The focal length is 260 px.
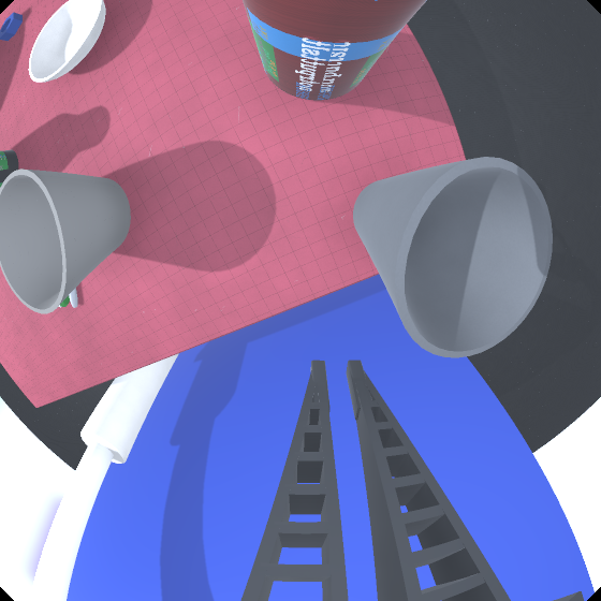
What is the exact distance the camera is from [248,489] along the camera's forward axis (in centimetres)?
27.2

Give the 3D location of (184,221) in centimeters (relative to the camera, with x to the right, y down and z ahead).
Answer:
(-8.1, -5.5, 16.1)

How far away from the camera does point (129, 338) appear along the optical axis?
205mm

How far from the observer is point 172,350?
21.0 cm

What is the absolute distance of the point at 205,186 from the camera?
0.151 metres

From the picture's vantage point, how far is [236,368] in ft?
1.761

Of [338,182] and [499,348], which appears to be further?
[499,348]

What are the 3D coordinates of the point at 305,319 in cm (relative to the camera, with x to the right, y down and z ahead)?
(1.1, 4.3, 59.6)

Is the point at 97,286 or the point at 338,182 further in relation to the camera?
the point at 97,286

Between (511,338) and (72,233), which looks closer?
(72,233)

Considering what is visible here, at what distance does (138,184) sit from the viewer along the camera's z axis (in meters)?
0.146

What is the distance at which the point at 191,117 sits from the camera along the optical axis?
0.421 ft

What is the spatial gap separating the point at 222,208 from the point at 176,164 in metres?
0.046

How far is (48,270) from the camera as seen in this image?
119 mm

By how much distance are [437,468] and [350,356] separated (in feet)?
0.792

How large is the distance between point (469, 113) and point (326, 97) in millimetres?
1056

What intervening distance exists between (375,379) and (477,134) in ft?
3.424
